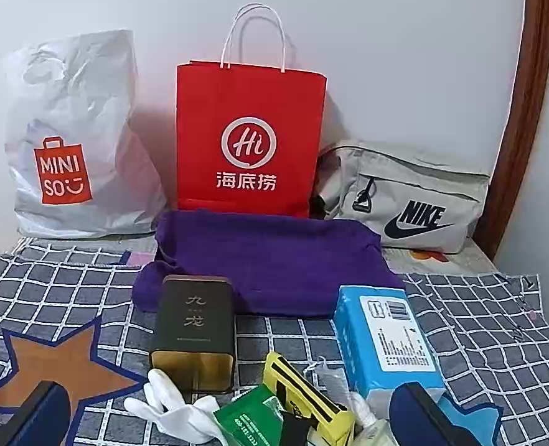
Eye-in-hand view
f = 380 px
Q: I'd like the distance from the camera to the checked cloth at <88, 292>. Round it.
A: 46 cm.
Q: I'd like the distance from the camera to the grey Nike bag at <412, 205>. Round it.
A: 65 cm.
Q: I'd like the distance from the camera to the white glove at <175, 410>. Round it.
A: 28 cm.
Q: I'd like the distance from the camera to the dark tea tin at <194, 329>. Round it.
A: 35 cm.
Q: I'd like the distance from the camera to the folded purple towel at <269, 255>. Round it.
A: 59 cm.
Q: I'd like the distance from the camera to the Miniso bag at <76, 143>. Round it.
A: 47 cm.
